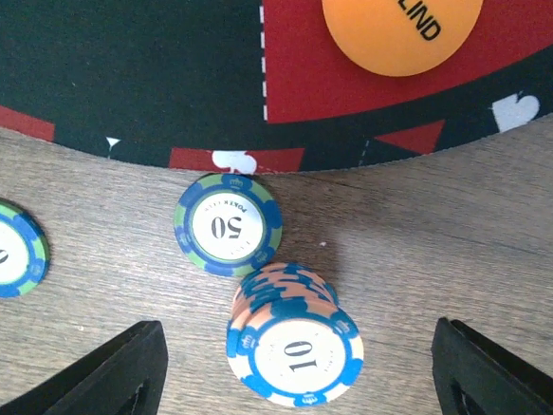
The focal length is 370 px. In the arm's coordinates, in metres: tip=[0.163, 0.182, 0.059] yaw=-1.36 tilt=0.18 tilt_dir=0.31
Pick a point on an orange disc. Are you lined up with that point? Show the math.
Orange disc: pixel (401, 28)
Where the gripper would land: (300, 311)
Offset right in the picture: about 0.031 m
Offset up in the picture: about 0.082 m
Picture right, in the arm's axes = (cos(yaw), sin(yaw)) = (cos(-1.36), sin(-1.36)) = (0.209, -0.978)
Picture up, in the arm's axes = (-sin(yaw), cos(yaw)) = (0.978, 0.209)
Move = offset right * picture right + offset up * picture up = 0.031 * (0.209, -0.978) + 0.082 * (0.978, 0.209) = (0.087, -0.013) m
Goal = tip + move = (0.163, 0.182) + (0.087, -0.013) = (0.250, 0.169) m
Distance to move = sqrt(0.087^2 + (-0.013)^2) = 0.088 m
Lined up (within 0.02 m)? 0.088 >= 0.02, so no
